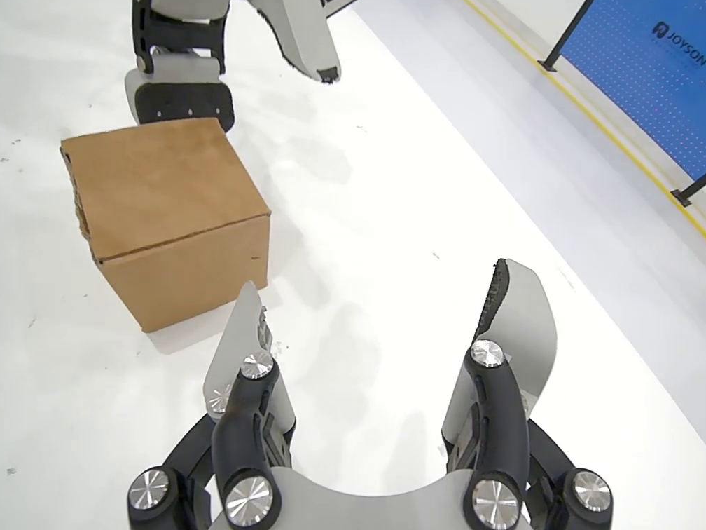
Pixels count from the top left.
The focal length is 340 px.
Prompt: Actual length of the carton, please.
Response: 11 cm

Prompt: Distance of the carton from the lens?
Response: 16 cm

